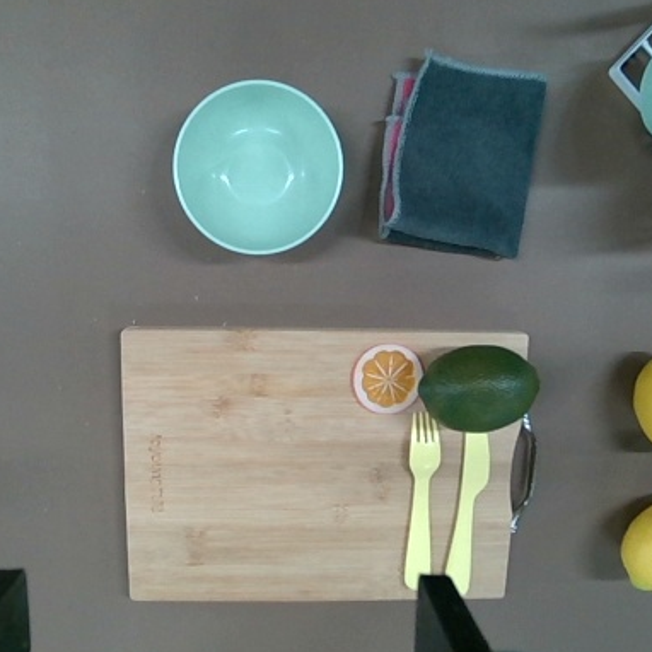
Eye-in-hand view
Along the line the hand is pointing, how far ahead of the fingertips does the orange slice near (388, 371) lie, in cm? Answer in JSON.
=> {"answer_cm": 37.3}
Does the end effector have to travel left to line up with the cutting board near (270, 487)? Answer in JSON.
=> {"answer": false}
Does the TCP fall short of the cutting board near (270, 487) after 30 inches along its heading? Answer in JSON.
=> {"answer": false}
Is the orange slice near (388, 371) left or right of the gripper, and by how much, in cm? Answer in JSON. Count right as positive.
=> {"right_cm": 10.8}
